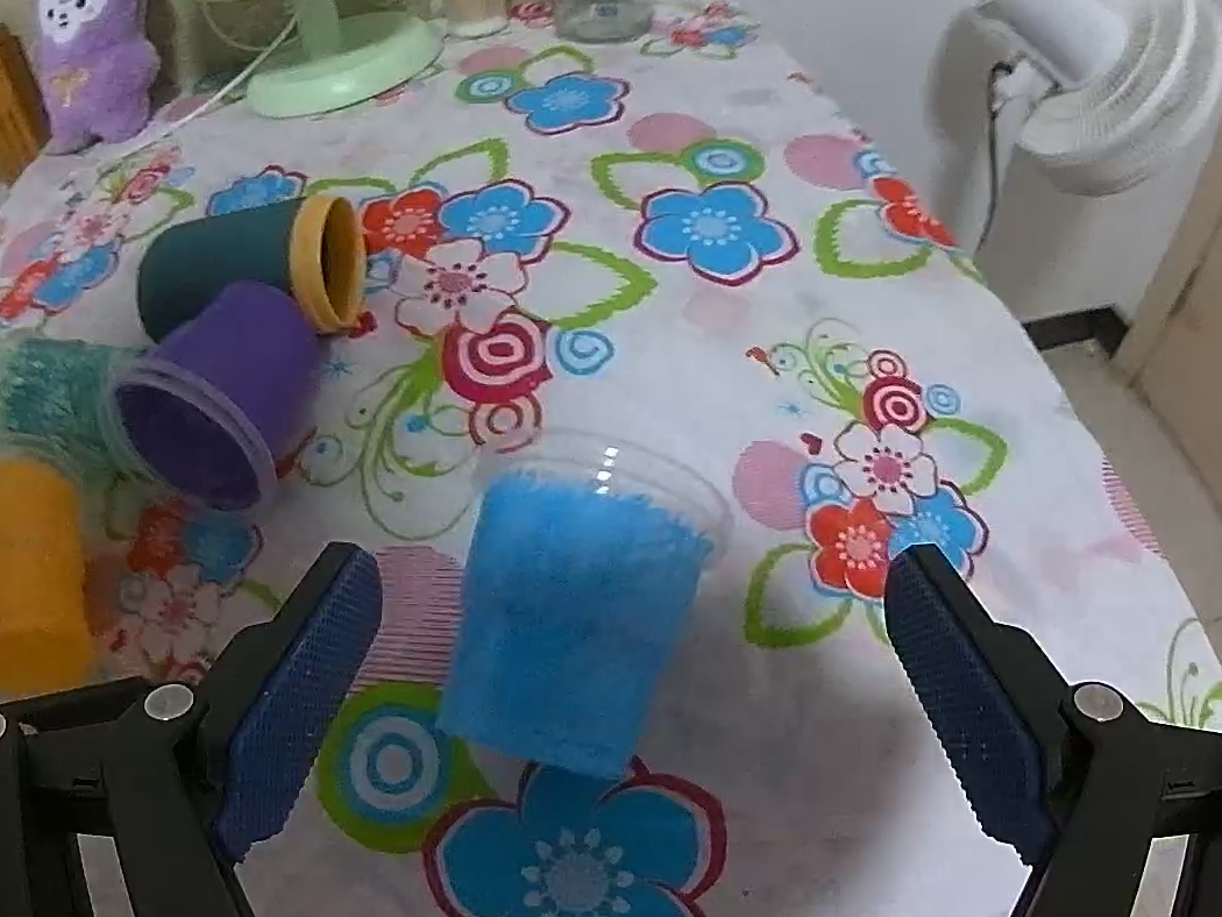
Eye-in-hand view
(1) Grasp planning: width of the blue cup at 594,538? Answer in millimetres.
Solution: Around 57 millimetres across.
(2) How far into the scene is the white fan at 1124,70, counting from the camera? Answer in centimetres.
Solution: Roughly 53 centimetres from the viewpoint.
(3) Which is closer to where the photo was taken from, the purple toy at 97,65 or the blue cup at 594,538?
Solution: Going with the blue cup.
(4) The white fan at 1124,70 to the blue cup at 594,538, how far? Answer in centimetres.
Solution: Best guess: 68 centimetres.
